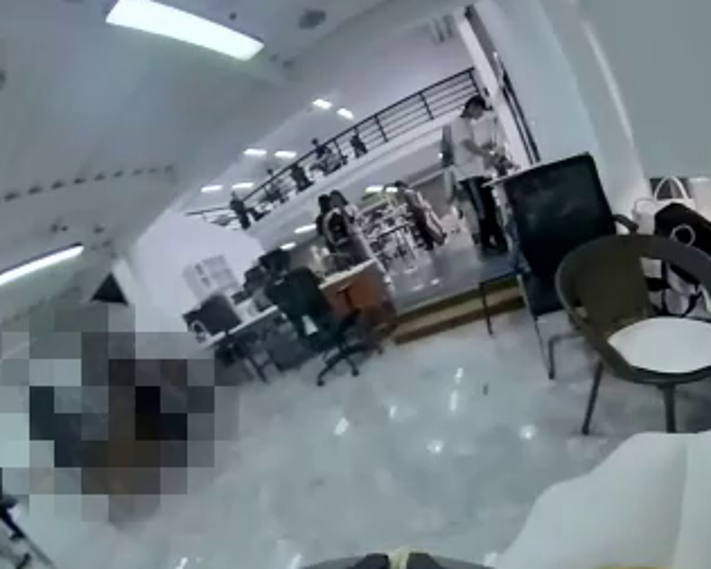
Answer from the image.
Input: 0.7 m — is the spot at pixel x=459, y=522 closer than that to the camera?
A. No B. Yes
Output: A.
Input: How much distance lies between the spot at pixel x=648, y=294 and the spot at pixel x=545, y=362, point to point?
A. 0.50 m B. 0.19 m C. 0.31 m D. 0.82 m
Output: D.
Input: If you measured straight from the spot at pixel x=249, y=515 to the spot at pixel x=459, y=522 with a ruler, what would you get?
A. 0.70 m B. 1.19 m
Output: B.
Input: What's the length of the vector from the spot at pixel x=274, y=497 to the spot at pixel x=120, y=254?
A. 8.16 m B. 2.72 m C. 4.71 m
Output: C.
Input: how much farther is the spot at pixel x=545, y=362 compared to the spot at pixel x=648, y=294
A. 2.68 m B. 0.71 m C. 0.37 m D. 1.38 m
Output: B.
